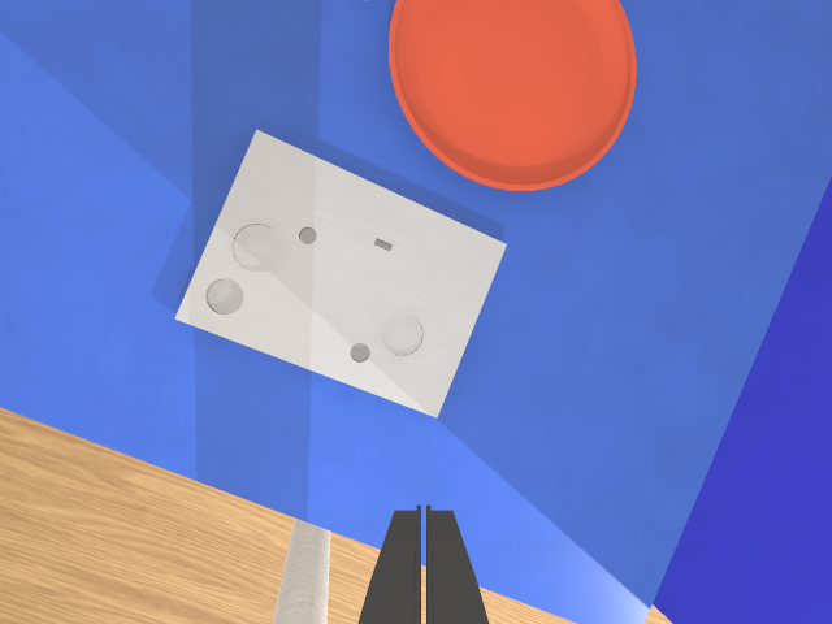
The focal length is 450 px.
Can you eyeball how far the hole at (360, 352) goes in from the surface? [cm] 0.8
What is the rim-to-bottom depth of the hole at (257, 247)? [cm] 0.3
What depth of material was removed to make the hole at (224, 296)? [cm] 0.6
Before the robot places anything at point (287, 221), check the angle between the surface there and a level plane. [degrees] 0
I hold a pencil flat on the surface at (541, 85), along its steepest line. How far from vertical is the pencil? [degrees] 90
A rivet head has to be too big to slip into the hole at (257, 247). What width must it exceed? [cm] 3.5
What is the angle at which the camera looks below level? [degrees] 80
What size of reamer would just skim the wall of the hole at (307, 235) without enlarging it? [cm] 1.3
